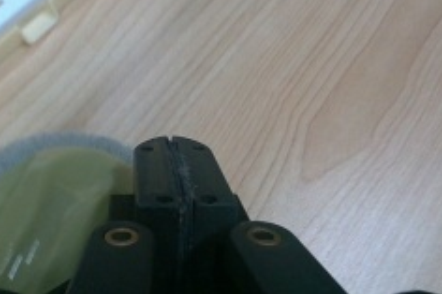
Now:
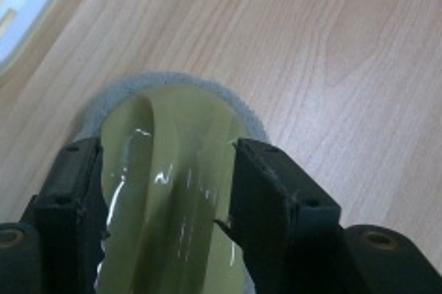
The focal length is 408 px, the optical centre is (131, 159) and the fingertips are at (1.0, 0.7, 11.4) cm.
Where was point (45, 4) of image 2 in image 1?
out of view
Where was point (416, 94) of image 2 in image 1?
[421, 205]
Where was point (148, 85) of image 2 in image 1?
[59, 146]
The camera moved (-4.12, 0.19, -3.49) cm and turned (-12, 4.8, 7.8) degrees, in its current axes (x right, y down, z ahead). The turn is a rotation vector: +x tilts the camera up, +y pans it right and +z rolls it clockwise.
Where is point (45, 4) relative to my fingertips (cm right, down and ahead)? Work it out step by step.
Same point in image 1: out of view, so can't triangulate
Estimated depth ≈ 17.1 cm
Right of the camera = (x - centre x) × depth / focal length = (45 - 131) × 17.1 / 408 = -3.6 cm
Down from the camera = (y - centre y) × depth / focal length = (4 - 159) × 17.1 / 408 = -6.5 cm
From the fingertips = (right, down, depth) - fingertips = (-3.6, -6.5, 17.1) - (1.0, 0.7, 11.4) = (-4.6, -7.2, 5.7) cm
Between the fingers? no
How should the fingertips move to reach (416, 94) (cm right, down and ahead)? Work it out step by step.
Same point in image 1: (421, 205)
Lens distortion: small
With the camera's turn undone = (421, 205) rotated by (12, -4.8, -7.8) degrees = (372, 83)
Parallax in x = 372 - 416 = -44 px
Pixels from centre = 372 - 131 = 241 px
Depth = (focal length × move right - pixels from centre × move ahead) / parallax = (408 × (-4.12) - 241 × (-3.49)) / (-44) = (-1680.96 - (-841.09)) / (-44) = -839.87 / (-44) = 19.1 cm
Right of the camera ≈ 13.5 cm
Down from the camera ≈ -3.1 cm
From the fingertips = (right, down, depth) - fingertips = (13.5, -3.1, 19.1) - (1.0, 0.7, 11.4) = (12.5, -3.8, 7.7) cm
Between the fingers? no
